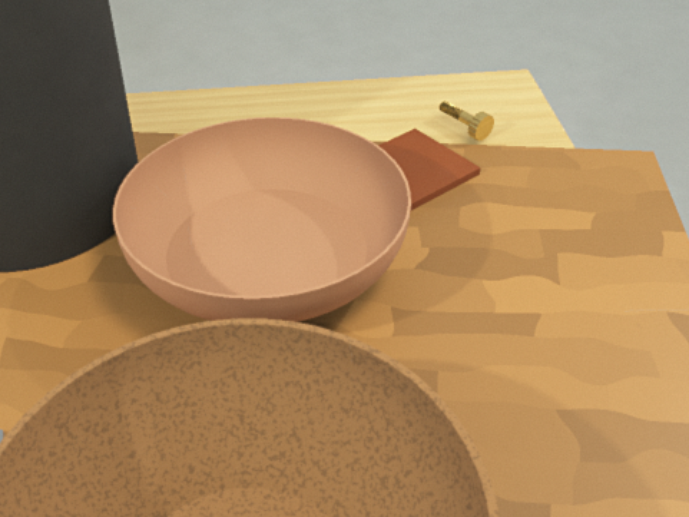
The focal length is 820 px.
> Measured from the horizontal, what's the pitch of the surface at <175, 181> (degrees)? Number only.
58
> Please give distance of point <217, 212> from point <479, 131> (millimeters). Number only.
142
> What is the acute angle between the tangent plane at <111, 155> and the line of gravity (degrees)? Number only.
0
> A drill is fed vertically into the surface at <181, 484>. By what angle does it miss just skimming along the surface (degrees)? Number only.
45
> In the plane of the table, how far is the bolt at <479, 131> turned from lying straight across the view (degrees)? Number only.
49
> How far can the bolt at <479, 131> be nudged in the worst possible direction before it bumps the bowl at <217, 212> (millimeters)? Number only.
76
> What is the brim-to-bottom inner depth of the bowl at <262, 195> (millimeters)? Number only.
29
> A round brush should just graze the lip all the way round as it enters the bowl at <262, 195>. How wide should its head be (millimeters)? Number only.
117
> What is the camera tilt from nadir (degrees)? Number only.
48
